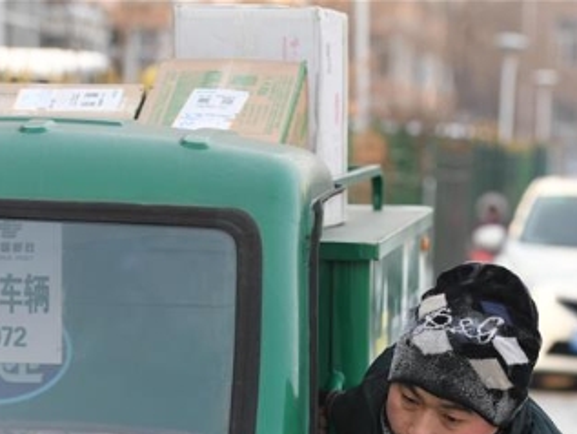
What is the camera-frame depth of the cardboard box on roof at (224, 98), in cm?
450.4
